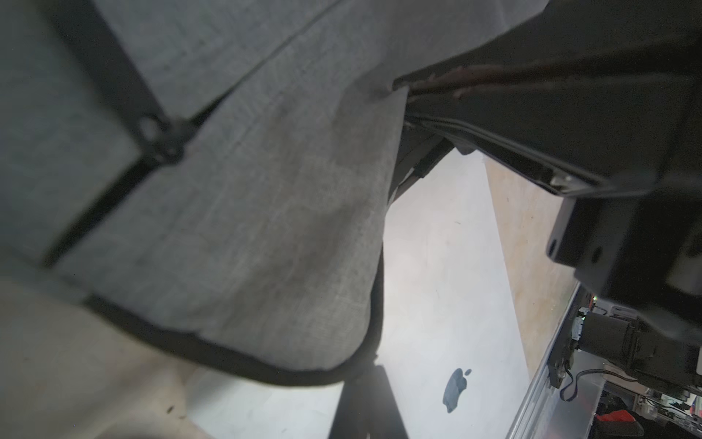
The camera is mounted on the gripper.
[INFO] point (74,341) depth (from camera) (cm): 7
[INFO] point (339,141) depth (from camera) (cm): 9
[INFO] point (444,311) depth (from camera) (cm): 18
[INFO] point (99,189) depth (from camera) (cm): 6
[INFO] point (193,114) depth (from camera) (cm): 7
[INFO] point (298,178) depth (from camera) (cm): 8
